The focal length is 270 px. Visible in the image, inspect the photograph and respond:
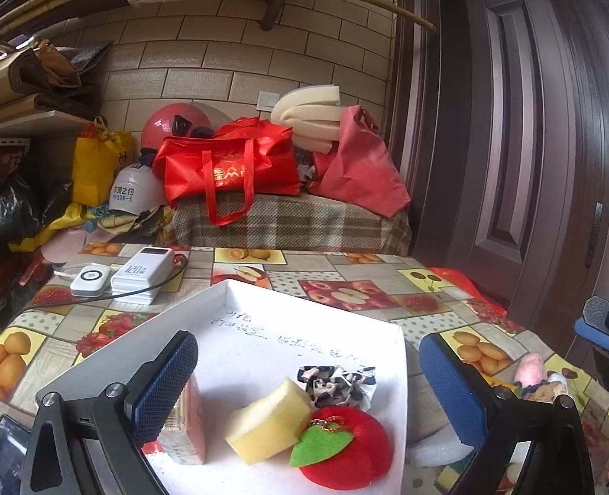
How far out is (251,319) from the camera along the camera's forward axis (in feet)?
1.129

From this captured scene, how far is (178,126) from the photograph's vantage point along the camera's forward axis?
67.9 centimetres

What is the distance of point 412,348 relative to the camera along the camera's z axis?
12.95 inches

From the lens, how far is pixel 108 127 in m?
0.773

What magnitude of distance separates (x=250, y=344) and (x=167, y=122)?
0.723m

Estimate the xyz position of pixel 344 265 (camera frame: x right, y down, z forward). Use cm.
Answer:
(9.3, 4.1, 61.6)

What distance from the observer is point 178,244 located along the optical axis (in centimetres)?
68.2

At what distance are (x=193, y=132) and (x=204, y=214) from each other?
0.912ft

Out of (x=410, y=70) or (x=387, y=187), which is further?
(x=410, y=70)

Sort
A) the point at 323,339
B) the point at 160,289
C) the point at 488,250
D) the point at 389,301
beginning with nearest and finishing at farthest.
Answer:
the point at 323,339, the point at 160,289, the point at 389,301, the point at 488,250

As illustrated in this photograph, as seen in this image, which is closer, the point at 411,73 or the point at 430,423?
the point at 430,423

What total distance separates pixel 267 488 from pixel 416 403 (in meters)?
0.176

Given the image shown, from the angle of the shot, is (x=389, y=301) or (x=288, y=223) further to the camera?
(x=288, y=223)

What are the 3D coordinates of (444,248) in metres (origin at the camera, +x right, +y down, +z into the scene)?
(0.525, -0.003, 0.906)

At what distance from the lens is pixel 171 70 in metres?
0.791

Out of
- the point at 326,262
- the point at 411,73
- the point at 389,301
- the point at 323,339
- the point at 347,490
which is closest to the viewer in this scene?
the point at 347,490

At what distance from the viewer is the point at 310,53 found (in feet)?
3.046

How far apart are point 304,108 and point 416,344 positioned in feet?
2.352

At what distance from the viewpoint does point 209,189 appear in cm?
63.8

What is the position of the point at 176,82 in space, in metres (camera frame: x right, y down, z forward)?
(-0.499, -0.655, 0.816)

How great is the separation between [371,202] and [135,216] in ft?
2.327

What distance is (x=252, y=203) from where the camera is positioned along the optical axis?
662 millimetres

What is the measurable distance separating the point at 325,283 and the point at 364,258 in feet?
0.667
